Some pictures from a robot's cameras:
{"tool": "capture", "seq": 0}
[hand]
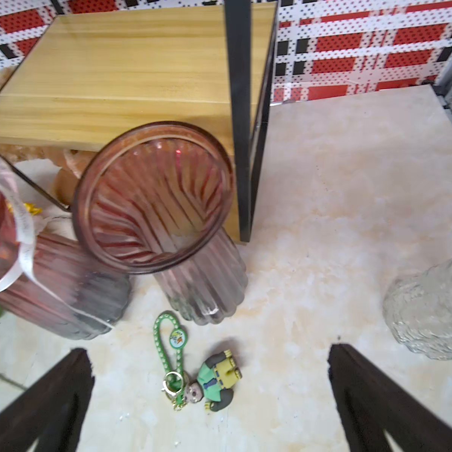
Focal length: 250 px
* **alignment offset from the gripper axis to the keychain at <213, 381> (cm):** right 0.5, down 17.6
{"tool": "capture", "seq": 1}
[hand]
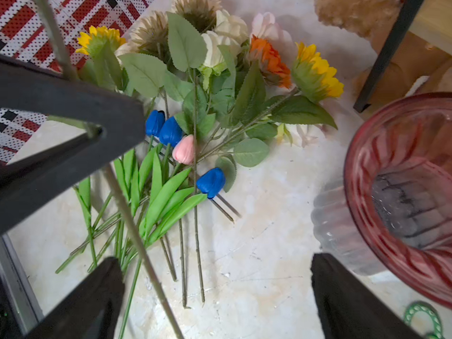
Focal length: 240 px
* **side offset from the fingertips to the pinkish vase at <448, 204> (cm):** right 14.2
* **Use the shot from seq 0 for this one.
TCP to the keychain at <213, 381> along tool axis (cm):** 10.9
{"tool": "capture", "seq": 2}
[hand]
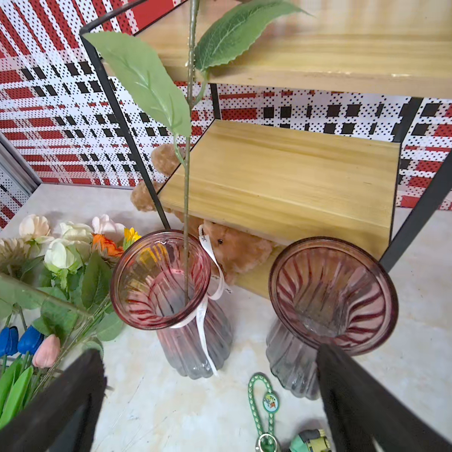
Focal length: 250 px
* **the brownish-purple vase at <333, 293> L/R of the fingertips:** right
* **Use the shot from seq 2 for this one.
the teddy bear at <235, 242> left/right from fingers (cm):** right 3.9
